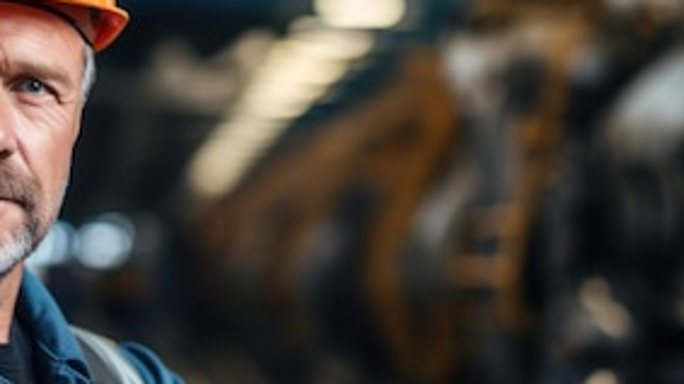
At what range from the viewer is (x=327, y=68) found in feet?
55.1

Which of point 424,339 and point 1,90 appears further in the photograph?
point 424,339

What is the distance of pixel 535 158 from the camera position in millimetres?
7581

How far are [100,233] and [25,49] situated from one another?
1720 inches

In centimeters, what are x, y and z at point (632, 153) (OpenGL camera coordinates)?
(126, 17, -670)

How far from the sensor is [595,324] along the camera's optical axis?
614cm

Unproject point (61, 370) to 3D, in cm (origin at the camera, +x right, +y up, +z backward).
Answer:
(-37, -24, -195)

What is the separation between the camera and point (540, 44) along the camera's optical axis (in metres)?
7.93

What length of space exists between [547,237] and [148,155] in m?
19.4

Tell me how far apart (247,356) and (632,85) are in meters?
18.4

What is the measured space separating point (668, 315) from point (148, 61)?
11241 mm

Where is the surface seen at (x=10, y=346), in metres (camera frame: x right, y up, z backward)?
(-0.45, -0.21, -2.01)

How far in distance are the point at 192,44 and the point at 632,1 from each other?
10.5 meters

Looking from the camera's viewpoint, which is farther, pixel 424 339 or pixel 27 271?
pixel 424 339

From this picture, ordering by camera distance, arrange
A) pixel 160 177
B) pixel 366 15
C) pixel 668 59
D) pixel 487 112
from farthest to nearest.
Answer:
pixel 160 177 > pixel 366 15 > pixel 487 112 > pixel 668 59

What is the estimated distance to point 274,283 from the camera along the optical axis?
18548 mm

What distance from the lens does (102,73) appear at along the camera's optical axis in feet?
53.5

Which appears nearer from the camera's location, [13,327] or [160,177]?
[13,327]

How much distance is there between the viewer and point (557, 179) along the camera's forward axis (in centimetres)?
701

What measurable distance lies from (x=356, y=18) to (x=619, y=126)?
21.3ft

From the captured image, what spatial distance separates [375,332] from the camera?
10.4m

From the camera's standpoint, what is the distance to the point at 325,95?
63.3 feet

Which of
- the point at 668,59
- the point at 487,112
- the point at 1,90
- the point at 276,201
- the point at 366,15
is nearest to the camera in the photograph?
the point at 1,90
